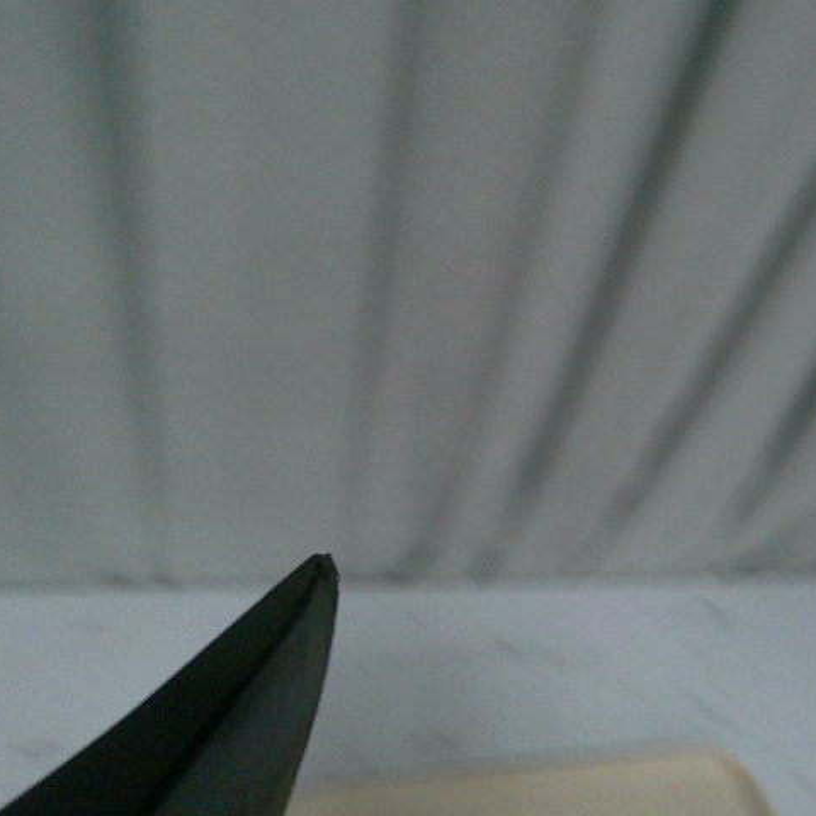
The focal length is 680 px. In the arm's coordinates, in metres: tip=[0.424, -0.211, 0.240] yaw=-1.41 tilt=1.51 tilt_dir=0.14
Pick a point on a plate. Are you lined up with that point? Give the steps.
Plate: pixel (645, 787)
Spot straight below the gripper: below the image
Offset right in the image: about 0.162 m
Offset up in the image: about 0.142 m
Image right, in the arm's axes = (cos(yaw), sin(yaw)) = (cos(-1.41), sin(-1.41)) = (0.160, -0.987)
Image up, in the arm's axes = (-sin(yaw), cos(yaw)) = (0.987, 0.160)
Move = offset right * image right + offset up * image up = 0.162 * (0.160, -0.987) + 0.142 * (0.987, 0.160) = (0.166, -0.137) m
New position = tip + move = (0.424, -0.211) + (0.166, -0.137) = (0.590, -0.348) m
Distance to move = sqrt(0.166^2 + (-0.137)^2) = 0.215 m
Lined up (within 0.02 m)? 0.215 >= 0.02, so no
